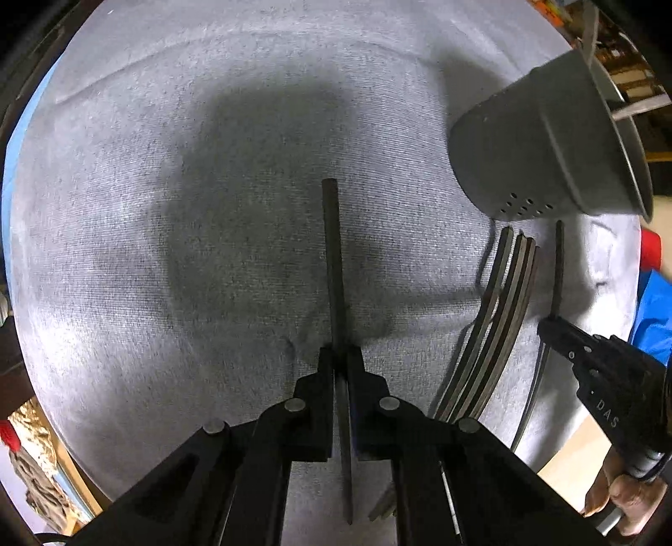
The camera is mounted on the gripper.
Between the point at (389, 172) and the point at (287, 429), which is nearer the lens?
point at (287, 429)
the camera and the point at (383, 421) more than 20 cm apart? Yes or no?
no
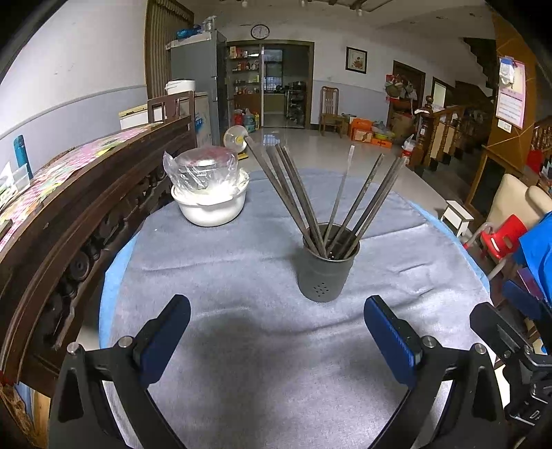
Between the point at (108, 294) and the point at (269, 96), which is nearer the lens?
point at (108, 294)
the camera and the point at (195, 156) more than 80 cm apart? Yes or no?
no
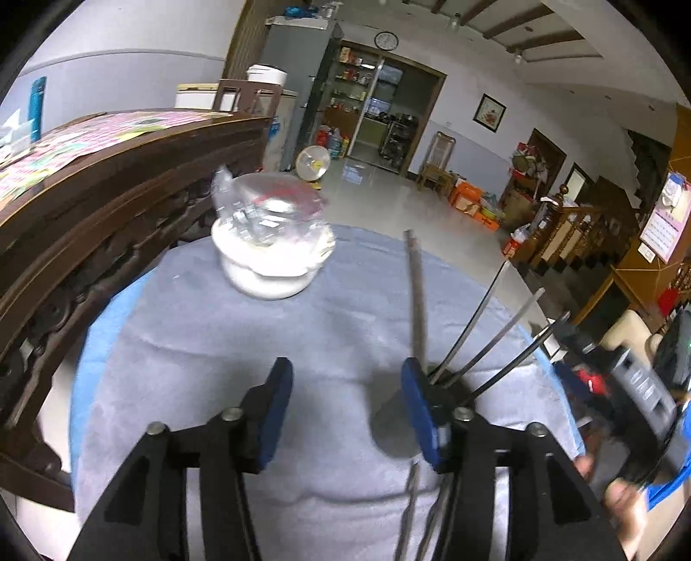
Between the point at (360, 178) and the point at (567, 282), which is nearer the lens?
point at (567, 282)
the camera and the point at (362, 206) more than 100 cm apart? Yes or no?
yes
